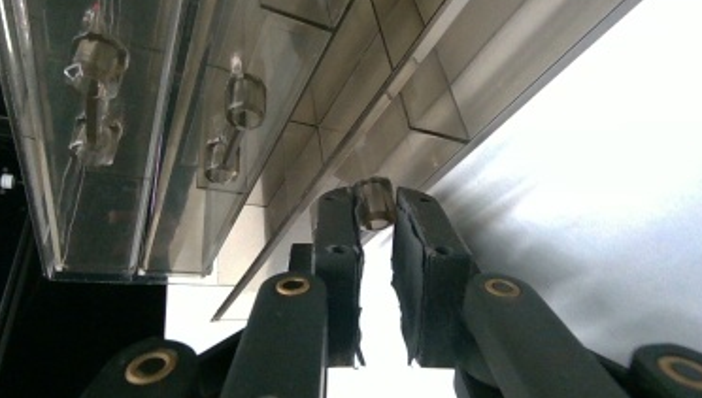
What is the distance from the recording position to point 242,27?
9.0 centimetres

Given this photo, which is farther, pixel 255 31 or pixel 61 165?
pixel 61 165

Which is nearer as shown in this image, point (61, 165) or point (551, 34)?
point (551, 34)

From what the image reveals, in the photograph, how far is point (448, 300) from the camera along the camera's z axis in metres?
0.07

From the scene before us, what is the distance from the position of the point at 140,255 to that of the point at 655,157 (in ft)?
0.57

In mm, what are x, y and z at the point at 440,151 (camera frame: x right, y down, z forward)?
(20, -11, 94)

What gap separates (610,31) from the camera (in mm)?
77

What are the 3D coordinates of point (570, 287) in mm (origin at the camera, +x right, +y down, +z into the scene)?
(42, 17, 80)

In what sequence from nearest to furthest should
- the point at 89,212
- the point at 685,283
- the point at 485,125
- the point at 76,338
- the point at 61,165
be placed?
the point at 685,283
the point at 485,125
the point at 61,165
the point at 89,212
the point at 76,338

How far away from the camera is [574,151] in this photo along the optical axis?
0.08 m

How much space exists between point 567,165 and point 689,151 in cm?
2.0

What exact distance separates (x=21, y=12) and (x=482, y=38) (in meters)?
0.10

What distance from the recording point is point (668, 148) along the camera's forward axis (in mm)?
68

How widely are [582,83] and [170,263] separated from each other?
0.17 meters

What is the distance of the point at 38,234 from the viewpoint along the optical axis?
0.468ft

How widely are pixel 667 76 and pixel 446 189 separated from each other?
44 millimetres

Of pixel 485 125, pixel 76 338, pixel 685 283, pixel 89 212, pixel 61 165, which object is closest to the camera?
pixel 685 283

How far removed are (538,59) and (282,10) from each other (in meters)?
0.06

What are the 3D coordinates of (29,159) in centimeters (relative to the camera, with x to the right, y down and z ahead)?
(-9.1, -1.1, 11.0)

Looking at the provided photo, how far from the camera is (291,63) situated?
100 millimetres

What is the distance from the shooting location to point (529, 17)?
0.09 metres

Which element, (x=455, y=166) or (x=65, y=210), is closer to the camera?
(x=455, y=166)

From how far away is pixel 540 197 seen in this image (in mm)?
87
